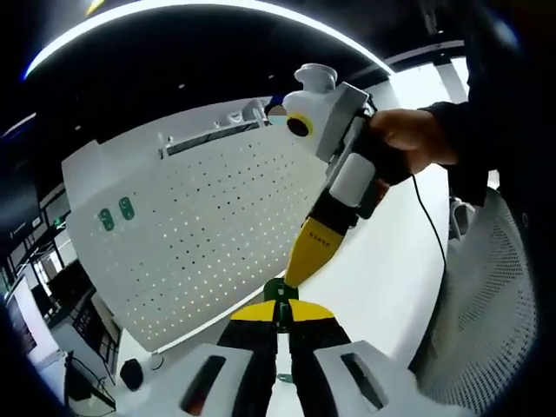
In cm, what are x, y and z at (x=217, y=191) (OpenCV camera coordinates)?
(-13.3, -4.7, 37.4)

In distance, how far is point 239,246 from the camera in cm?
40.3

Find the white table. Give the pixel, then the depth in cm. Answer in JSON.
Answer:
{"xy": [382, 287], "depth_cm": 28.9}

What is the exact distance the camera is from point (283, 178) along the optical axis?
18.49 inches

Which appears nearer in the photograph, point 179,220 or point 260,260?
point 179,220

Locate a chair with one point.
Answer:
(486, 330)

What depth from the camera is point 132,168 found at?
2.04 metres

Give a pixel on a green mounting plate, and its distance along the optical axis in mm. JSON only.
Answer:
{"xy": [280, 290], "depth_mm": 119}

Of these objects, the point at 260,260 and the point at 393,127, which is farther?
the point at 260,260

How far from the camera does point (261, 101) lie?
268.8 cm

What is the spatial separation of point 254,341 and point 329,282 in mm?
345

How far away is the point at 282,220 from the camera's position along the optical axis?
0.47 metres

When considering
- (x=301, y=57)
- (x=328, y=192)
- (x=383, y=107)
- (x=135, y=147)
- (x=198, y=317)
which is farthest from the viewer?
(x=383, y=107)

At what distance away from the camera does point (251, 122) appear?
2563 mm

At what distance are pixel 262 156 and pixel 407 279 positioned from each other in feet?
1.37

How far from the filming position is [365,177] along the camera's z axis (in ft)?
0.35

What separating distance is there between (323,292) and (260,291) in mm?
164

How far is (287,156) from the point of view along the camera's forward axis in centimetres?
47.8

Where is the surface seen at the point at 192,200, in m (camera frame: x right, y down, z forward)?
(-0.178, -0.027, 0.344)

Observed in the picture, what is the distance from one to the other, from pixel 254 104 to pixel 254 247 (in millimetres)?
2871
